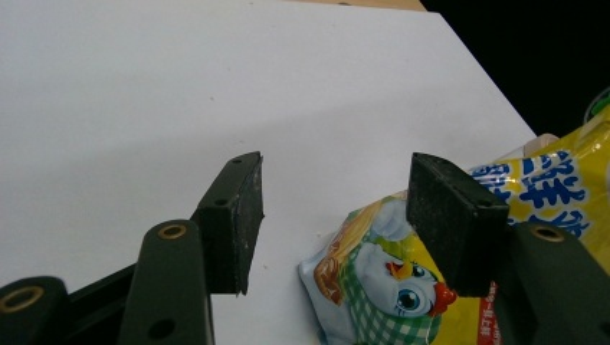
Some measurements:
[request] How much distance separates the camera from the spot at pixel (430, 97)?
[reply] 42.0 centimeters
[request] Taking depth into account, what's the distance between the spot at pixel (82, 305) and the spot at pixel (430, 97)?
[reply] 43.7 centimeters
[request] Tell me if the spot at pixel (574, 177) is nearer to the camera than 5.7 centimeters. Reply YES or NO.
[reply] NO
